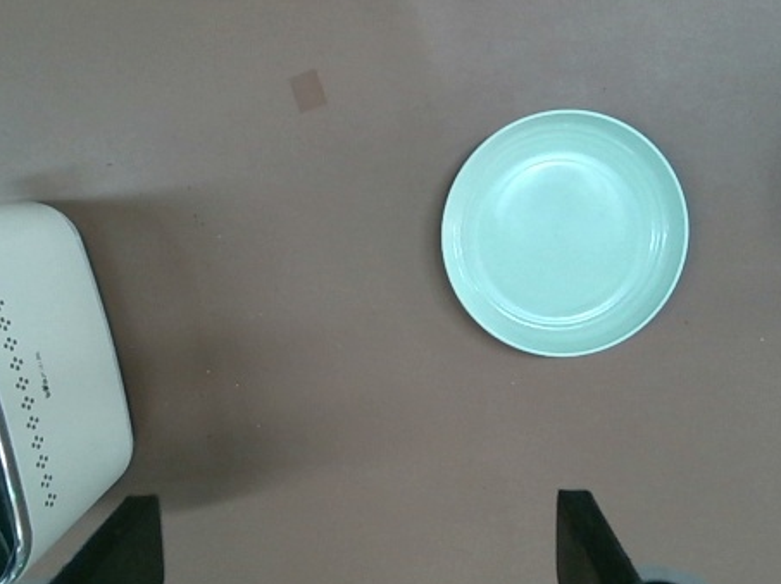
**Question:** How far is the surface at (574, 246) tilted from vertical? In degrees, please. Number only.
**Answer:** 90

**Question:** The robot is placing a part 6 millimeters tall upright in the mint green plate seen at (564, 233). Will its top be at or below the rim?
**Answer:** yes

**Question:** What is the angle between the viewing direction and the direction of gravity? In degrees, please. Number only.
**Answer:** 9

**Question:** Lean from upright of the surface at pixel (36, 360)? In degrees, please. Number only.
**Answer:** 2

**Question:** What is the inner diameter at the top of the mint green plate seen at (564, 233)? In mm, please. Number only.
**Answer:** 184

